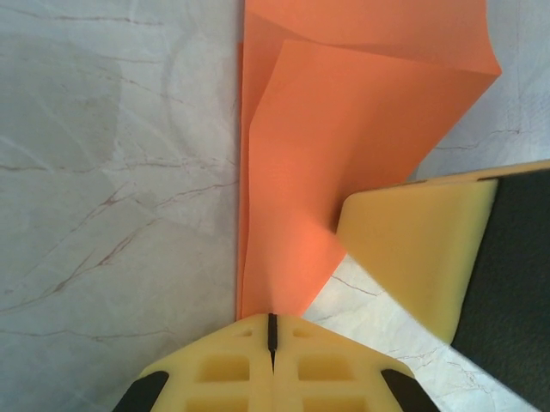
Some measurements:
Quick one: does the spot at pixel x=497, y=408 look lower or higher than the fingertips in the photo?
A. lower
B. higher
A.
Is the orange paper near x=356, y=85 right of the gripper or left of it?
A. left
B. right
B.
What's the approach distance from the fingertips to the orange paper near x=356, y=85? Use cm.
2.5 cm
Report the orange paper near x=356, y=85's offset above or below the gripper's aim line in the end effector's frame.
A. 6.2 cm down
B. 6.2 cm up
B.
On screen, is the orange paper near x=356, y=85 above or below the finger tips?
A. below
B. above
B.
